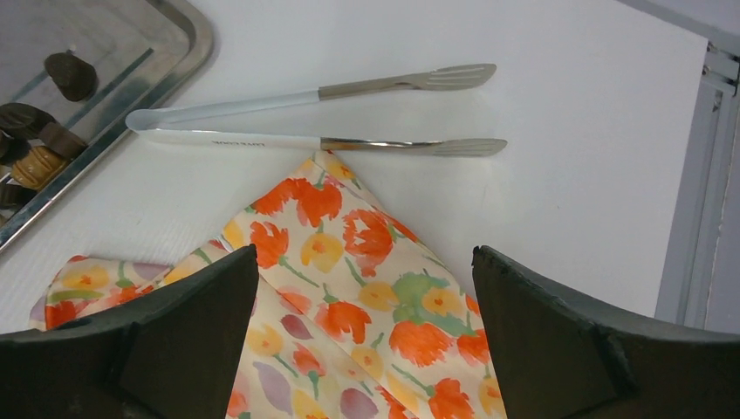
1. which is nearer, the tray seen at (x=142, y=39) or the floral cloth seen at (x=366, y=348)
the floral cloth
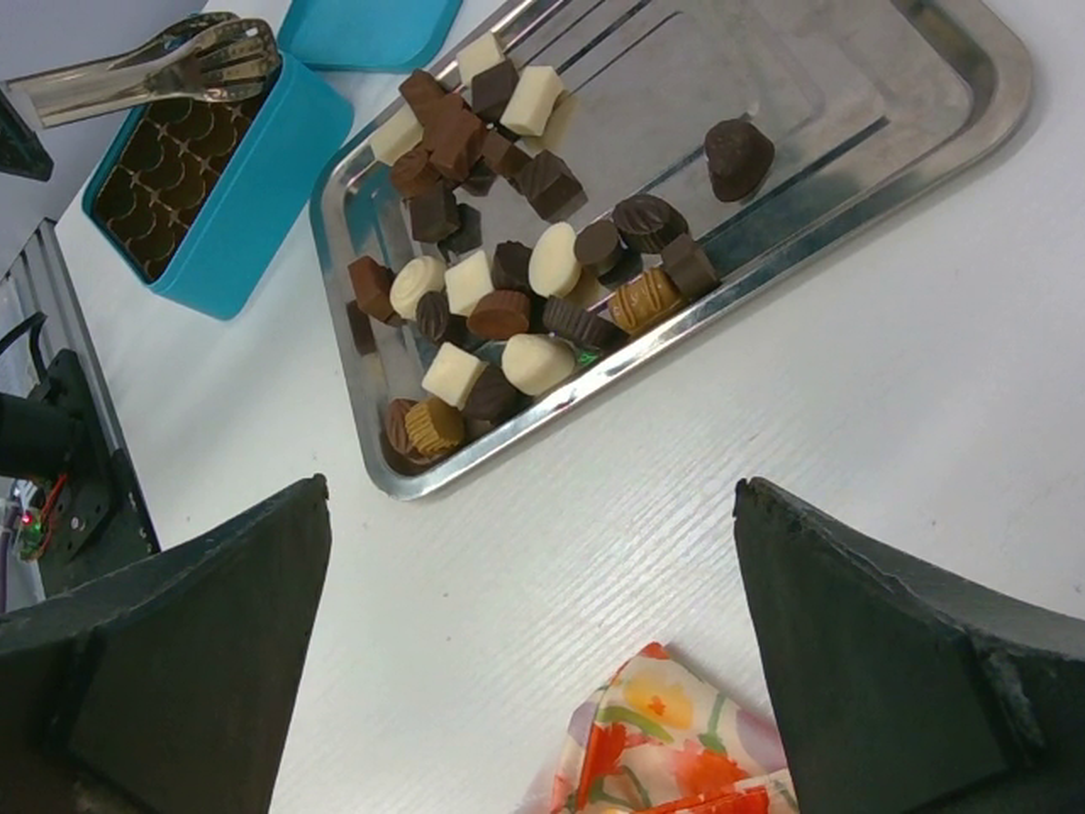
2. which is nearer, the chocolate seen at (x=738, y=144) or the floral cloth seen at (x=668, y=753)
the floral cloth
